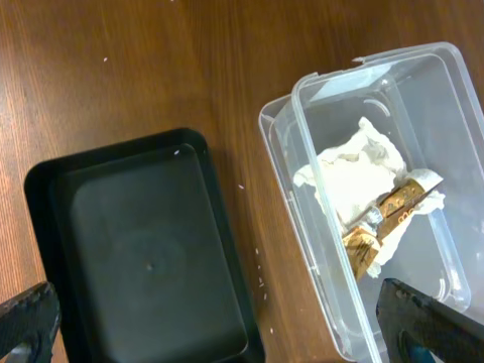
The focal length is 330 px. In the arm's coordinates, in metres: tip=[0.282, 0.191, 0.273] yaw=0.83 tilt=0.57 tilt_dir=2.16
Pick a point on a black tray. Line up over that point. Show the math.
Black tray: at (138, 252)
Going straight down, the gripper lands at: (183, 235)
Gap right in the image ≈ -0.049 m
Gap up in the image ≈ -0.019 m
Image right, in the arm's axes = (cos(yaw), sin(yaw)) = (cos(0.83), sin(0.83)) = (0.675, 0.738)
Image up, in the arm's axes = (-sin(yaw), cos(yaw)) = (-0.738, 0.675)
Move = gap right × image right + gap up × image up = -0.049 × (0.675, 0.738) + (-0.019) × (-0.738, 0.675) = (-0.019, -0.049) m
New position = tip + move = (0.282, 0.191) + (-0.019, -0.049) = (0.263, 0.142) m
Distance to move = √((-0.019)² + (-0.049)²) = 0.053 m
Lined up before the move (within 0.02 m)? 0.053 ≥ 0.02, so no
